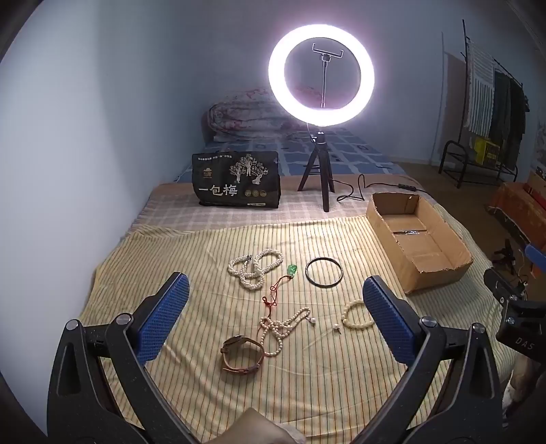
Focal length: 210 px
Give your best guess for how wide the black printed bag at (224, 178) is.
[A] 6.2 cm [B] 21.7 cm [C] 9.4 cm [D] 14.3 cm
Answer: D
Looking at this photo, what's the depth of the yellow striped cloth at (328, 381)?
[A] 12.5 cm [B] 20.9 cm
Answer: B
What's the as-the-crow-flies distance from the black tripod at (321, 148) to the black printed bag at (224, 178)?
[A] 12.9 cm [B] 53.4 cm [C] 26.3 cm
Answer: C
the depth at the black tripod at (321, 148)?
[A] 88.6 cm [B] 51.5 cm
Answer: B
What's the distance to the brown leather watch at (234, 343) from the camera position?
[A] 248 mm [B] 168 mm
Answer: A
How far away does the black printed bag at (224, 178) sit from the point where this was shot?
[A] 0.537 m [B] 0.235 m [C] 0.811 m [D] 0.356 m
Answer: A
